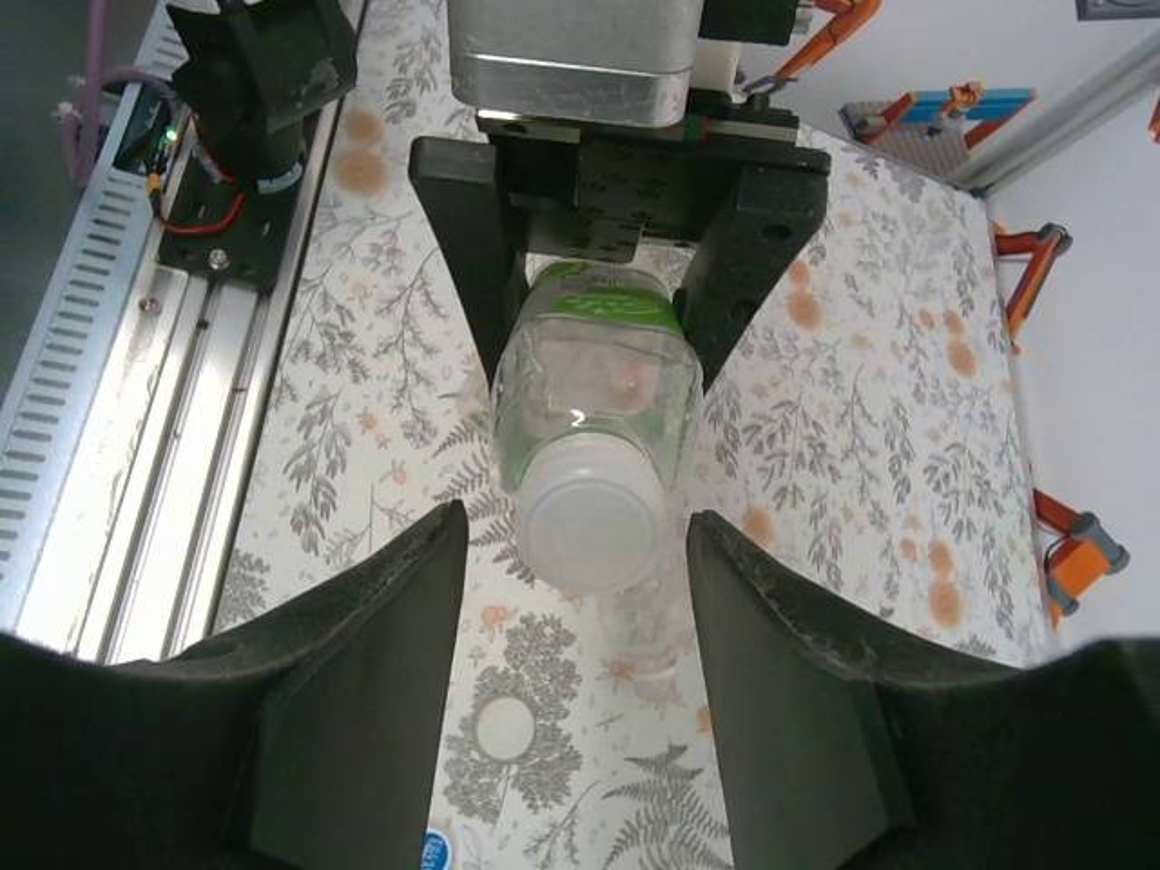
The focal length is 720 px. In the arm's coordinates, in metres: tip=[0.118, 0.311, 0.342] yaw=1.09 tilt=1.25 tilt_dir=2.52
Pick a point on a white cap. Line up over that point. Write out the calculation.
White cap: pixel (595, 526)
Going straight down, the gripper lands at: (570, 526)
Error right in the picture ~ 0.006 m
Error up in the picture ~ 0.000 m
Picture right, in the arm's axes = (cos(yaw), sin(yaw)) = (cos(1.09), sin(1.09)) = (0.462, 0.887)
Picture up, in the arm's axes = (-sin(yaw), cos(yaw)) = (-0.887, 0.462)
Move = error right * picture right + error up * picture up = 0.006 * (0.462, 0.887) + 0.000 * (-0.887, 0.462) = (0.003, 0.005) m
Goal = tip + move = (0.118, 0.311) + (0.003, 0.005) = (0.121, 0.316) m
Length of the move = sqrt(0.003**2 + 0.005**2) = 0.006 m
Lined up before moving (within 0.02 m)? 0.006 < 0.02, so yes
